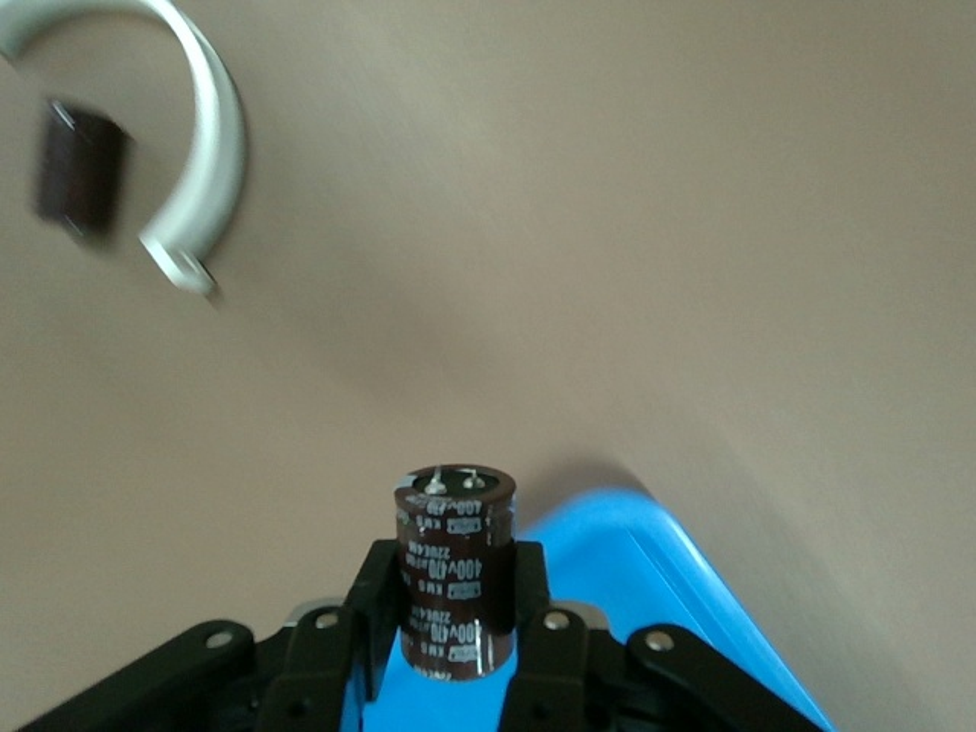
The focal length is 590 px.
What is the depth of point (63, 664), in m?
0.34
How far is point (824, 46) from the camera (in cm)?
27.3
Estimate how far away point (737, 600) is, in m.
0.27
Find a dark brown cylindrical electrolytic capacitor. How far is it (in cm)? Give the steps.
Location: (453, 568)
Edges: (453, 679), (455, 464)
Size in the image = √((455 − 453)² + (679 − 464)²) = 215 px
Real size ≈ 5.3 cm
Distance = focal length × real size / size in the image = 590 × 5.3 / 215 = 14.5 cm
